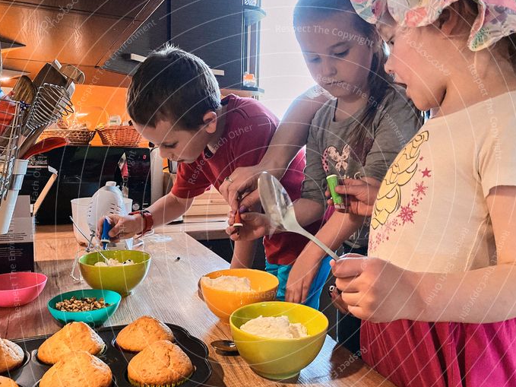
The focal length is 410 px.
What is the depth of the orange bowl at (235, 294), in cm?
43.5
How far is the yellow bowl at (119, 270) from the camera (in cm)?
54.1
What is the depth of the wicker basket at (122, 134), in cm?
105.1
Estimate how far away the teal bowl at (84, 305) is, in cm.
45.2
